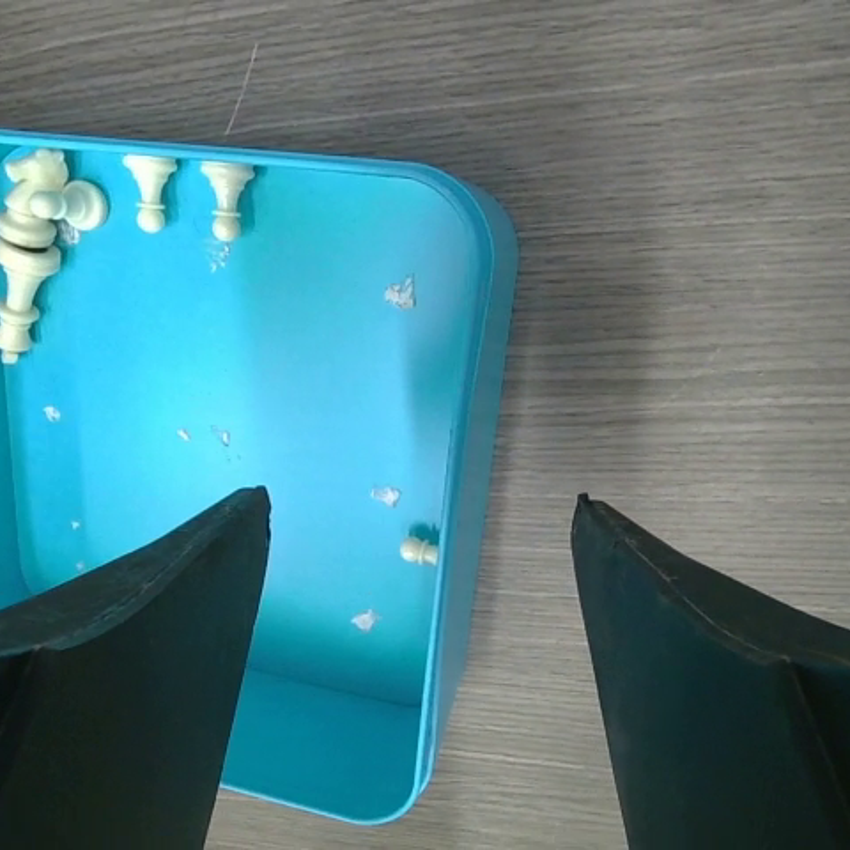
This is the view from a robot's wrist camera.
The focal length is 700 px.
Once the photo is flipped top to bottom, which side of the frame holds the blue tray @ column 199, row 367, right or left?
left

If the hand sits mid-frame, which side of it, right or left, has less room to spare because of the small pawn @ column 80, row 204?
left

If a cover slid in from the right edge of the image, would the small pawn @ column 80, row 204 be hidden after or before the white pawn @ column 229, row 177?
after

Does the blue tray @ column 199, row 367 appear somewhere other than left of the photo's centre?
no

